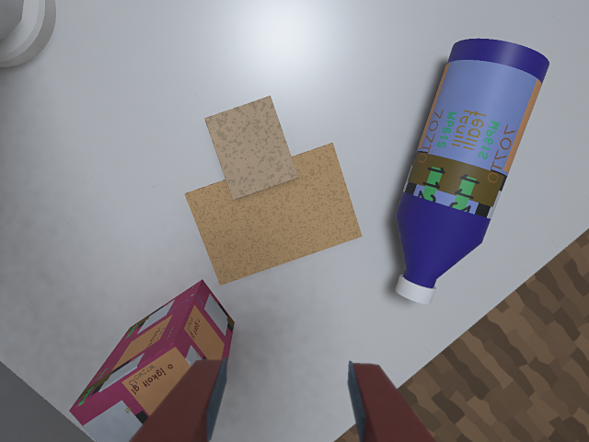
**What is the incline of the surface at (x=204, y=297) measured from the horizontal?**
90°

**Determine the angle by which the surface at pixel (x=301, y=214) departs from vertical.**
90°

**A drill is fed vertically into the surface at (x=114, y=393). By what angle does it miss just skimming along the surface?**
90°

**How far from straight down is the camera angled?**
11°

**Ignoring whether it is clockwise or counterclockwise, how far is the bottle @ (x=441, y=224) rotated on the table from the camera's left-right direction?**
73°

